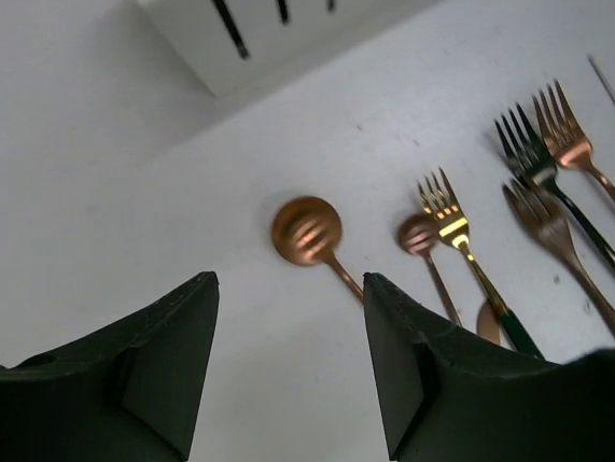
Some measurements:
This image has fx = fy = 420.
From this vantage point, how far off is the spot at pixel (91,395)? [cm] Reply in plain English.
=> The depth of the spot at pixel (91,395) is 6.3 cm.
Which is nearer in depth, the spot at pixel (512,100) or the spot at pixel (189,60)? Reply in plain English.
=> Of the spot at pixel (512,100) and the spot at pixel (189,60), the one in front from the camera's view is the spot at pixel (189,60).
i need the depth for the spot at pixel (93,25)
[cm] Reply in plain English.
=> The camera sees the spot at pixel (93,25) at a depth of 31.8 cm.
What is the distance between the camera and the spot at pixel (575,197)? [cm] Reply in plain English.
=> The spot at pixel (575,197) sits 29.1 cm from the camera.
